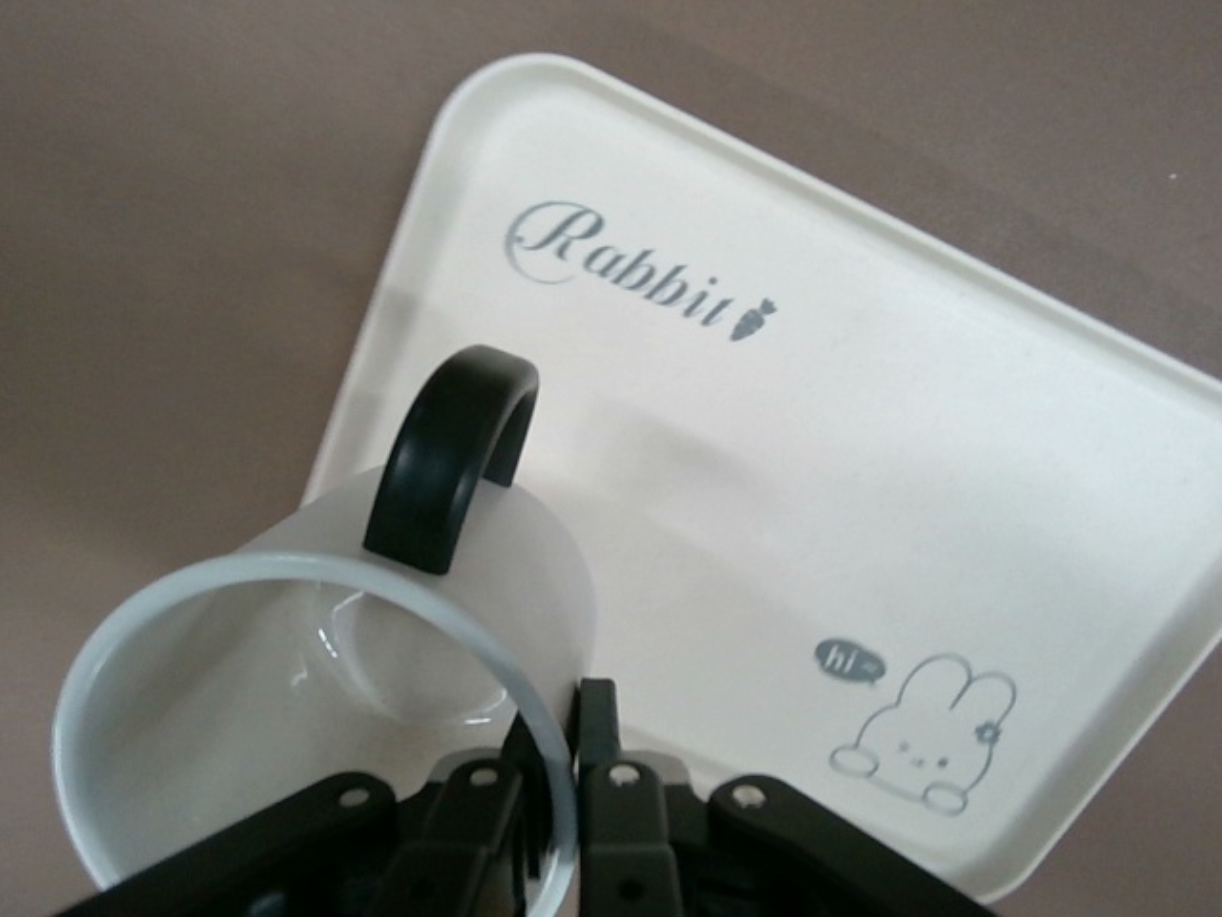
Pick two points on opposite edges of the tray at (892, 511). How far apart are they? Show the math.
Actual size ≈ 30.8 cm
Edges: (377, 292), (1174, 691)
Size in the image = √((1174 - 377)² + (691 - 292)²) = 891 px
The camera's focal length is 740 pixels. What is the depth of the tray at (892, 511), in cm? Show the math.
Depth = focal length · actual size / size in the image = 740 · 30.8 / 891 = 25.6 cm
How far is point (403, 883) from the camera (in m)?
0.086
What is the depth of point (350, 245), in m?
0.238
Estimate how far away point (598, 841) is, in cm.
9.5
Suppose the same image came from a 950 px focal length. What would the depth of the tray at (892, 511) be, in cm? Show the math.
Depth = focal length · actual size / size in the image = 950 · 30.8 / 891 = 32.8 cm
